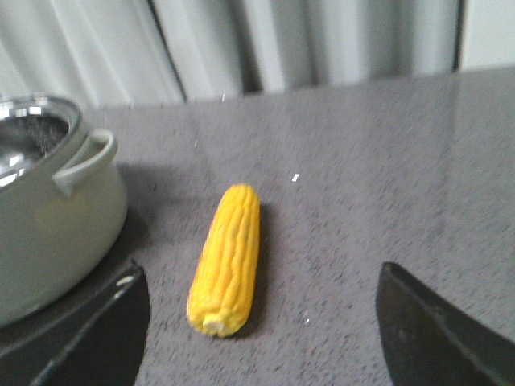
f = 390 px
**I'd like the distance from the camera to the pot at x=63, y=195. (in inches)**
Approx. 13.2 in.

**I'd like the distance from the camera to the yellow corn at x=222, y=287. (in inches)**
Approx. 11.6 in.

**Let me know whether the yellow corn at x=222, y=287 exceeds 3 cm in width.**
Yes.

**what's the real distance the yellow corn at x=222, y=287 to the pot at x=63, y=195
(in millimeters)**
Approx. 159 mm.

